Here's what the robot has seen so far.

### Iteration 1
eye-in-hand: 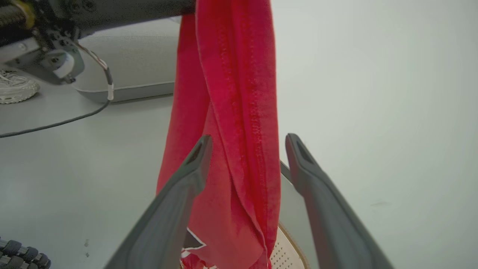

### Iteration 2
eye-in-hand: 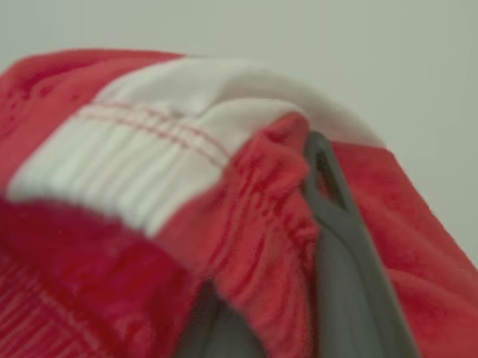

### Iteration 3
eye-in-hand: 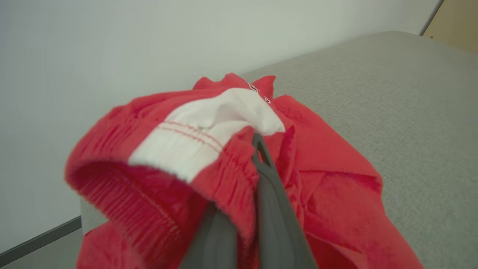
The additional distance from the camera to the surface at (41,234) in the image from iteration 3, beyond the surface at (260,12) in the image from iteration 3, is 5 centimeters.
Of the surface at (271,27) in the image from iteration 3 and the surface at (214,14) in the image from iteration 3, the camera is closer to the surface at (214,14) in the image from iteration 3.
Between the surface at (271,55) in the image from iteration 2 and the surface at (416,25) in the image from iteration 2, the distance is 14 centimeters.
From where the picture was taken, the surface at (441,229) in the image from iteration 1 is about 31 centimeters away.
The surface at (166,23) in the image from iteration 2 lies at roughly 29 centimeters from the camera.
